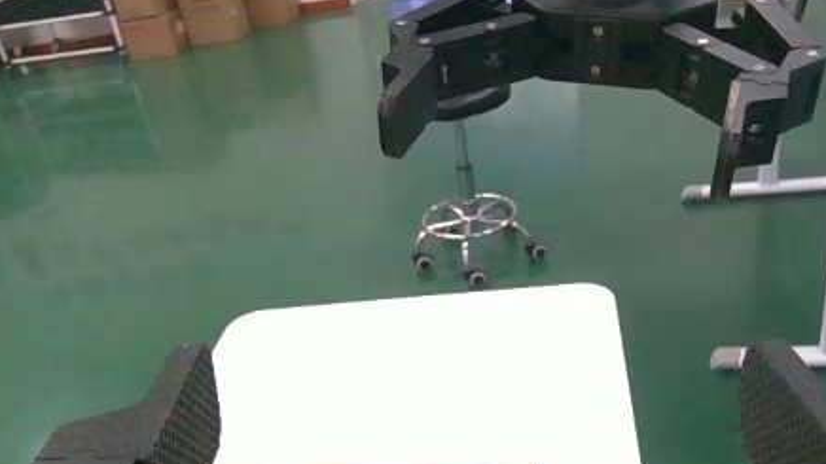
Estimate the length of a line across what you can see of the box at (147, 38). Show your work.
Actual size ≈ 37.8 cm
Edge pixels: (125, 43), (185, 31)
Size in the image = sqrt((185 - 125)^2 + (43 - 31)^2) = 61 px
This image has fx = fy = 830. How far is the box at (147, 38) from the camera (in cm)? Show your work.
Distance from the camera = focal length * actual size / size in the image = 830 * 37.8 / 61 = 514.3 cm
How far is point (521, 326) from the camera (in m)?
1.132
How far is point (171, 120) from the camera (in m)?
4.171
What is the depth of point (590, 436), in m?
0.927
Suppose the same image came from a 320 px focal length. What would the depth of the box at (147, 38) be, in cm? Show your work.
Distance from the camera = focal length * actual size / size in the image = 320 * 37.8 / 61 = 198.3 cm
